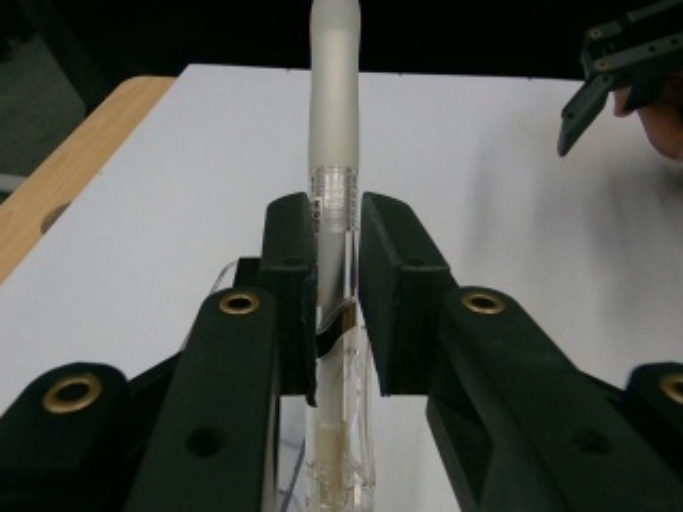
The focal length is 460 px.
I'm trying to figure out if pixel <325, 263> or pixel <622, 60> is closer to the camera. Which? pixel <325, 263>
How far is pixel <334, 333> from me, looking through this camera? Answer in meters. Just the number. 0.097
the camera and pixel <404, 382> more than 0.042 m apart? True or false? true
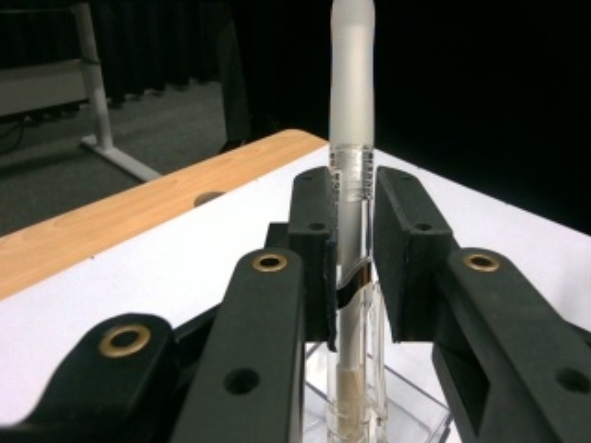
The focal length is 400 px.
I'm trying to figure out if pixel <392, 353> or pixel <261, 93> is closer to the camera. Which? pixel <392, 353>
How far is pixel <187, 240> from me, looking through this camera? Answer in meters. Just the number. 0.376
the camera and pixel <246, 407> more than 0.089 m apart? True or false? false
